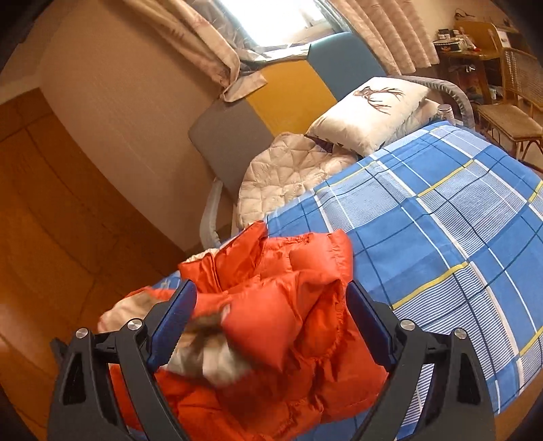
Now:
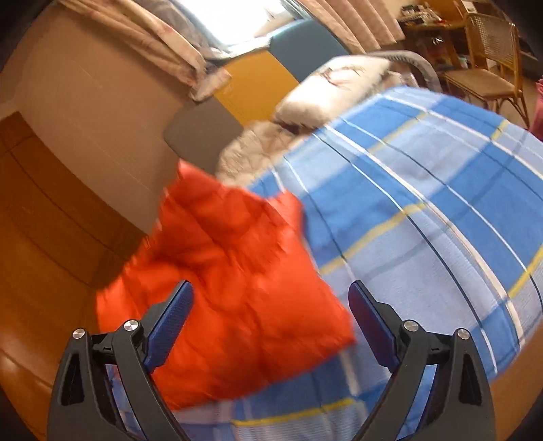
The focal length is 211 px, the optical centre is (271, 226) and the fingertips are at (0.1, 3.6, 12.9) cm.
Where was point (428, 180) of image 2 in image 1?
[471, 238]
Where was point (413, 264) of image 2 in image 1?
[451, 320]
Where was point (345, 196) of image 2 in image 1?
[393, 241]
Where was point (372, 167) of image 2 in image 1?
[420, 213]
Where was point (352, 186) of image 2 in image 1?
[400, 230]
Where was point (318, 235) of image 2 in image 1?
[367, 278]
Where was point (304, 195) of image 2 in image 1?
[351, 231]
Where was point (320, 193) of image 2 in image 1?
[367, 232]
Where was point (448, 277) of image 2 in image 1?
[479, 335]
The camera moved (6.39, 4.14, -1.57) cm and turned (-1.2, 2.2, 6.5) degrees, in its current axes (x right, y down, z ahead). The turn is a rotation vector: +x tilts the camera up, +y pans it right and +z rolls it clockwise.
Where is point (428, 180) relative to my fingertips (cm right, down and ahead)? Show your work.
In image 1: (471, 238)
Lens distortion: too large to triangulate
Depth by eye ~ 21.6 cm
Right of the camera ~ 20.7 cm
Down from the camera ~ -6.0 cm
From the fingertips = (right, down, depth) - fingertips = (20.7, -6.0, 21.6) - (0.1, 3.6, 12.9) = (20.6, -9.6, 8.7) cm
Between the fingers? no
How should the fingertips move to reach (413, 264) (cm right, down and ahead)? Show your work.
In image 1: (451, 320)
Lens distortion: too large to triangulate
Depth by eye ~ 17.9 cm
Right of the camera ~ 14.7 cm
Down from the camera ~ 3.9 cm
From the fingertips = (right, down, depth) - fingertips = (14.7, 3.9, 17.9) - (0.1, 3.6, 12.9) = (14.6, 0.3, 5.0) cm
Between the fingers? no
